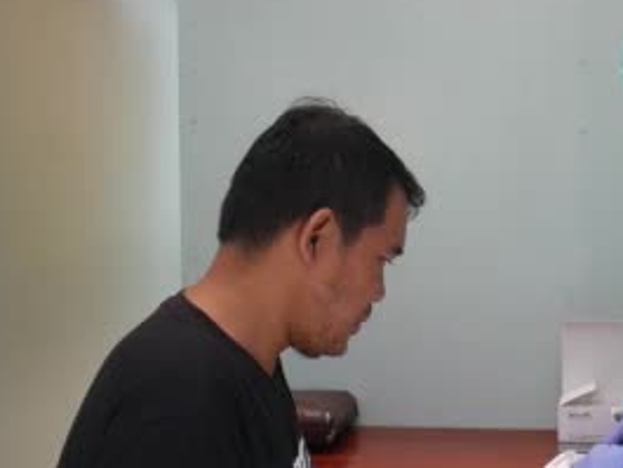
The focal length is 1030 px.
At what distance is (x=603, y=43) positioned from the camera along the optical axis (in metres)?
1.96

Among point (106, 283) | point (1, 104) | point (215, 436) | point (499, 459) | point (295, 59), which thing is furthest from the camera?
point (106, 283)

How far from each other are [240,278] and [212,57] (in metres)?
1.24

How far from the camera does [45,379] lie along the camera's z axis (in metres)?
2.80

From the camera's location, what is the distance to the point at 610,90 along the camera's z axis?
196cm

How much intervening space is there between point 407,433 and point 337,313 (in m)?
1.07

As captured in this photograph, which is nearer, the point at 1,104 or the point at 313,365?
the point at 313,365

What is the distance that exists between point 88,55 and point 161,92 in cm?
60

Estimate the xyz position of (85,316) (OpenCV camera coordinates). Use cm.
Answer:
(-63, 23, 307)

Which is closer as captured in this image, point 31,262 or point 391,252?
point 391,252

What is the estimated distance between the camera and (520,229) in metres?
2.01

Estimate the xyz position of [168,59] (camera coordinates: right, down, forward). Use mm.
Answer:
(-498, -614, 3730)

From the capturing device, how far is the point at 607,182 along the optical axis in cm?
197

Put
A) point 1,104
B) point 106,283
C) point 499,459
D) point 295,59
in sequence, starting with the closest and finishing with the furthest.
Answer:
point 499,459 < point 295,59 < point 1,104 < point 106,283

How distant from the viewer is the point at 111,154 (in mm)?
3242

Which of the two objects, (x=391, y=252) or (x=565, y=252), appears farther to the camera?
(x=565, y=252)

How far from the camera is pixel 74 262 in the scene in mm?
2976

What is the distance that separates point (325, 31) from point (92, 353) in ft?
4.71

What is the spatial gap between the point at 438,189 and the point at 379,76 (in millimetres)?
254

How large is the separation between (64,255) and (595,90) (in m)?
1.57

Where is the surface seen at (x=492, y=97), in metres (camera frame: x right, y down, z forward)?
(0.36, -0.27, 2.02)

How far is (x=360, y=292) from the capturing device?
1.00 meters

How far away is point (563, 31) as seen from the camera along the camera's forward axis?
1.98m
